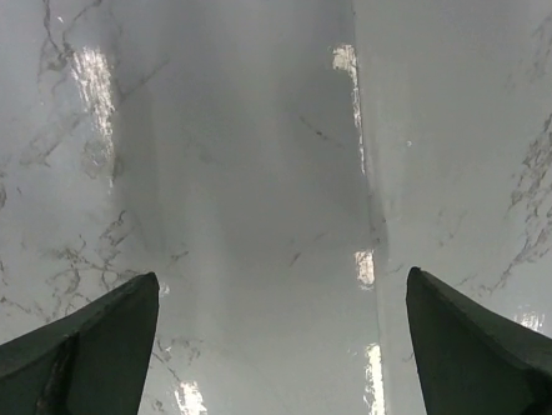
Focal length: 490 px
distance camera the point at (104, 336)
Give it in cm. The depth is 10.5 cm.
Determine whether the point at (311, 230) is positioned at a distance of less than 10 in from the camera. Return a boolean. true
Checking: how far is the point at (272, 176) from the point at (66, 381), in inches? Straight line: 3.4 in.
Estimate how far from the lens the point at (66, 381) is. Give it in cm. It's about 8.7 cm away.
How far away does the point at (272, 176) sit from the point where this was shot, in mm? About 152 mm from the camera.
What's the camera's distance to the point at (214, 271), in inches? I'd estimate 6.4 in.
